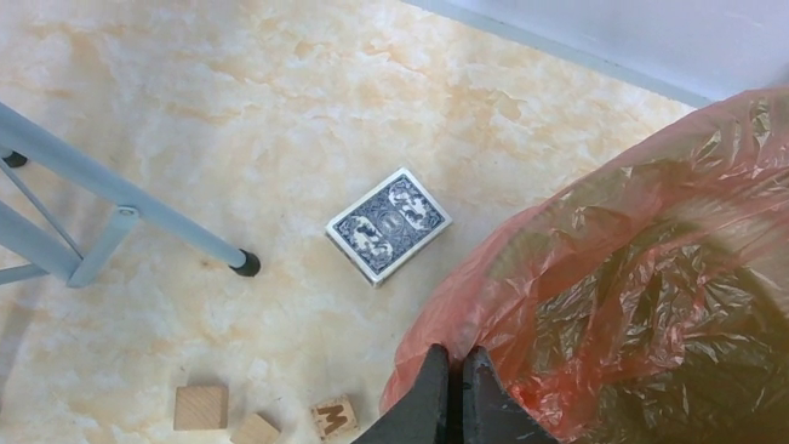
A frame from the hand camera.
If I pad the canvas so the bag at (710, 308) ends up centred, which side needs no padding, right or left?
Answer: left
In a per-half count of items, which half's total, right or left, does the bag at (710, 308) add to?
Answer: right
